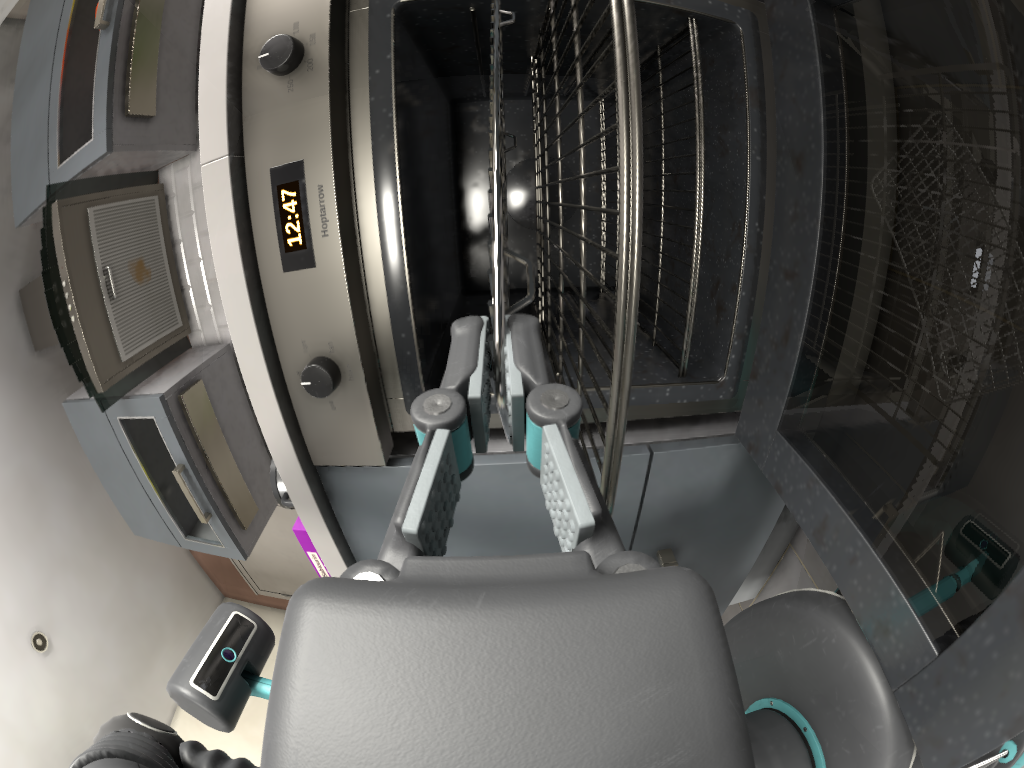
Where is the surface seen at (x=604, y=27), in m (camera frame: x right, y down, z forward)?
(0.114, -0.440, 0.336)

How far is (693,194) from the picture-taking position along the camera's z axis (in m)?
0.484

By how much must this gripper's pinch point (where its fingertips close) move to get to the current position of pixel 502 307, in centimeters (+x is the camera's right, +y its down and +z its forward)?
(0.2, -1.9, -0.7)

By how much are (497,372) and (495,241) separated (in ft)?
0.157

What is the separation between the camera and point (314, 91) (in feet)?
0.866

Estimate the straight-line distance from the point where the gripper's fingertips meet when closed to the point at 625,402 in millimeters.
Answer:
102

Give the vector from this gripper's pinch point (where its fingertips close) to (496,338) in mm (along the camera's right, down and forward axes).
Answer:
(0, -8, -10)

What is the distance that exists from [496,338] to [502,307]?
11 millimetres

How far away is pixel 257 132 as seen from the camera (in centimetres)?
27.5

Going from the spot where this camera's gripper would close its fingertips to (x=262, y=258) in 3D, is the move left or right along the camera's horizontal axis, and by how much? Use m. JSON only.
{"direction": "left", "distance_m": 0.251}

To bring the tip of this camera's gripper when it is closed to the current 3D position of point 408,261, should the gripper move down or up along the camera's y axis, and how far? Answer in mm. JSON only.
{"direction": "up", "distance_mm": 123}

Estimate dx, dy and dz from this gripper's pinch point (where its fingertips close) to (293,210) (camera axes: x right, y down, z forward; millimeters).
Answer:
(-206, -161, 179)

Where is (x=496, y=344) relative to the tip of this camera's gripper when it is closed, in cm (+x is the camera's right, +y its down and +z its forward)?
(0.0, -0.6, -1.0)

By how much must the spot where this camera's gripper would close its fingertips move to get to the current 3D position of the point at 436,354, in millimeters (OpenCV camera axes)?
(-100, -35, 407)

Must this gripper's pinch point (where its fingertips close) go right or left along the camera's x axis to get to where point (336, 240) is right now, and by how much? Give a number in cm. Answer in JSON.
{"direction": "left", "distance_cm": 16.2}

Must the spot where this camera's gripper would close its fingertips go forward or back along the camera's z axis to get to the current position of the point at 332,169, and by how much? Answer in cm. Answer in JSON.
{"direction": "forward", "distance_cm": 16.6}

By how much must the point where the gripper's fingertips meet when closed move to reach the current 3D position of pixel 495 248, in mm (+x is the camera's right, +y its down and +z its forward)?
(-1, -42, -2)

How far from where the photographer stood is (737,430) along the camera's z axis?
17.60 inches

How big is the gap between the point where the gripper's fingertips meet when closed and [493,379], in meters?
0.010
